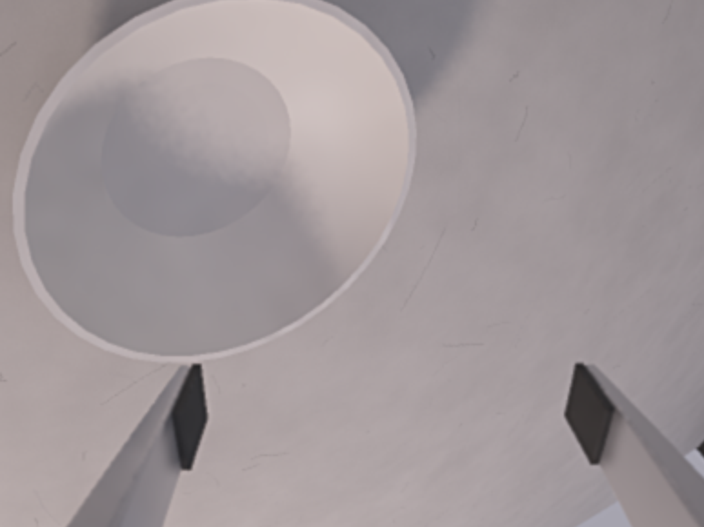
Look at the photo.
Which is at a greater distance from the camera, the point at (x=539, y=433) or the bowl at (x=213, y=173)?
the point at (x=539, y=433)
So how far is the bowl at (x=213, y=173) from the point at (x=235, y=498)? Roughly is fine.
23 cm
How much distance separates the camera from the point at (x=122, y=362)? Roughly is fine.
23 cm
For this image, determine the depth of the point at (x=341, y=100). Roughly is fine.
19 cm
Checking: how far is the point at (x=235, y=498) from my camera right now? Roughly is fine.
34 cm
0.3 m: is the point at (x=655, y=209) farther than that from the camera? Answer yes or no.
yes
